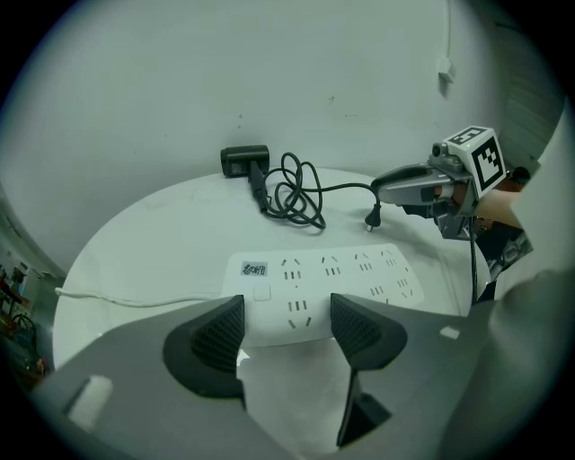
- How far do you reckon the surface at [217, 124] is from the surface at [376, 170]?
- Approximately 57.0 cm
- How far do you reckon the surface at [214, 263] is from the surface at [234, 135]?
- Approximately 33.8 cm
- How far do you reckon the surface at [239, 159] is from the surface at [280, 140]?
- Approximately 13.7 cm
